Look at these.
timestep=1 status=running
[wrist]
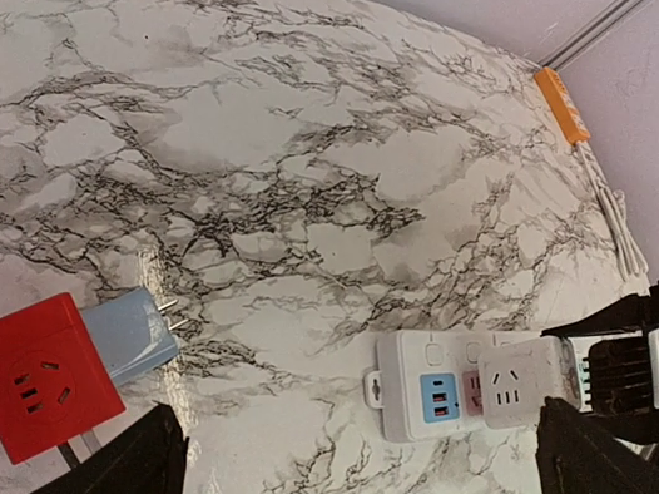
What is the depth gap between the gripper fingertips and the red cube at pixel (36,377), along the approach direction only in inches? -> 1.1 inches
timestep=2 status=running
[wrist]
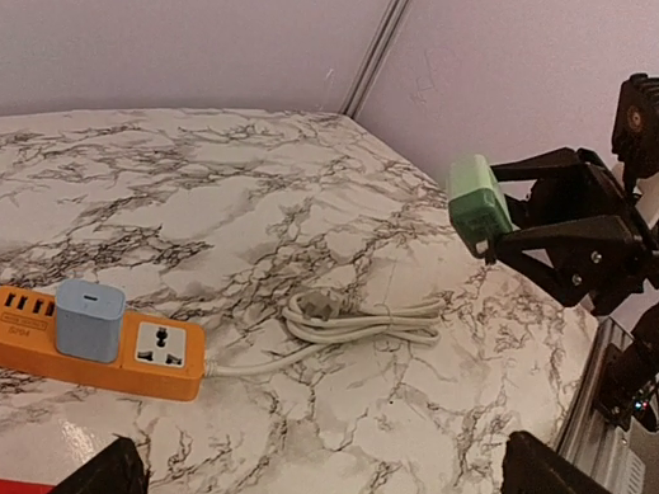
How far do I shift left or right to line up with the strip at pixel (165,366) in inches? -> left 4.0 inches
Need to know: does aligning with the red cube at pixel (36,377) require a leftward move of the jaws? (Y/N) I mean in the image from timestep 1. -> Y
